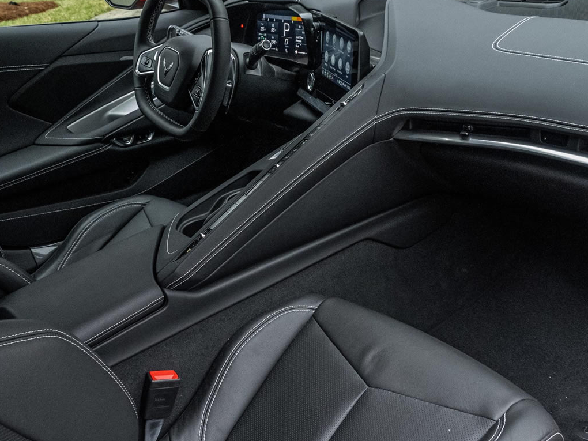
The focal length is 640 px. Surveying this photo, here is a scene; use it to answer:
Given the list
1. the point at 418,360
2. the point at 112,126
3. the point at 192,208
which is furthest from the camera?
the point at 112,126

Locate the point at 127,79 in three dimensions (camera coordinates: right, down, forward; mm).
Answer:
(-665, -563, 2557)

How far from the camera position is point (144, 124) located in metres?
2.43

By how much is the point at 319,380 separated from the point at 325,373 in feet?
0.06

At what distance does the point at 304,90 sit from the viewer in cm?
207

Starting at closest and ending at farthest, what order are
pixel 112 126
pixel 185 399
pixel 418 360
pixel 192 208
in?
pixel 418 360 → pixel 185 399 → pixel 192 208 → pixel 112 126

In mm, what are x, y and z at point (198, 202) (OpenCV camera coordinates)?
(-267, -50, 1790)

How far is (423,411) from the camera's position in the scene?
112cm

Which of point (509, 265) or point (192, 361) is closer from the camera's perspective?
point (192, 361)

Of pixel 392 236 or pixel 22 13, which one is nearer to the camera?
pixel 392 236

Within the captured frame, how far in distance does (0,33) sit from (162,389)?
1.68 meters

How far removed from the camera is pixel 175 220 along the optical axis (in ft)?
5.59

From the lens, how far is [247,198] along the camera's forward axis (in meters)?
1.56

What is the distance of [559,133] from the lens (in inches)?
52.4

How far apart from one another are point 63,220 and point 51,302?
1.05 m

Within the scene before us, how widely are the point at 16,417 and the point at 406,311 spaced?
4.37 ft

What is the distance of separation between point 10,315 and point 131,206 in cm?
70

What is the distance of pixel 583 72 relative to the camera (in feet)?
4.31

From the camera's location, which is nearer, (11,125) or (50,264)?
(50,264)

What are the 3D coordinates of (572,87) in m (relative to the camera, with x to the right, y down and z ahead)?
(0.57, -0.27, 1.31)

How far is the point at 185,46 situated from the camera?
1810 mm

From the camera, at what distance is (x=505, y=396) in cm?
111

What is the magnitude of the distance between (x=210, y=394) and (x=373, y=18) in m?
1.28
